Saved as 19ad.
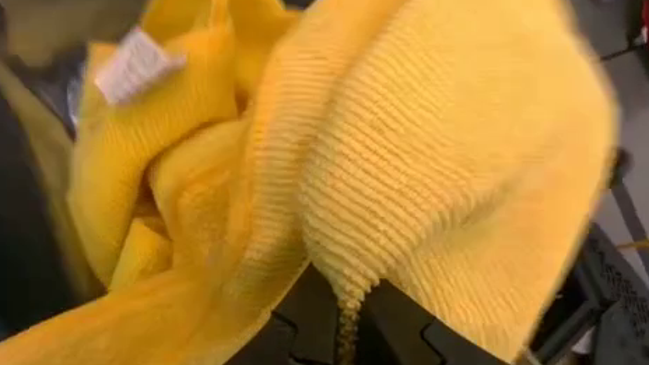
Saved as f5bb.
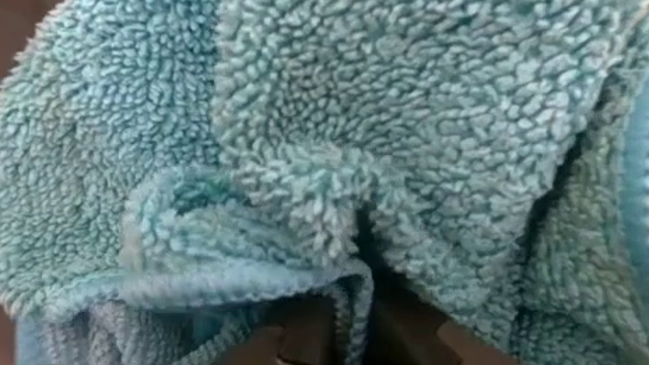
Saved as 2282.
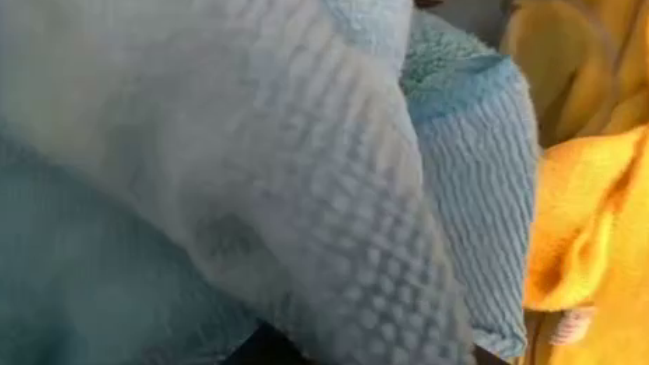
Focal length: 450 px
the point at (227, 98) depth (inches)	2.9
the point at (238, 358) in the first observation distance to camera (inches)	2.3
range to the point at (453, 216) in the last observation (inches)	4.0
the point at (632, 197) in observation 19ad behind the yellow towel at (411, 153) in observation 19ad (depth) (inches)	63.3
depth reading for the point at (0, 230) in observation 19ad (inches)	7.9
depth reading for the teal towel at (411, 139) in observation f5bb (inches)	3.2
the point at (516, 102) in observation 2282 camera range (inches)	4.0
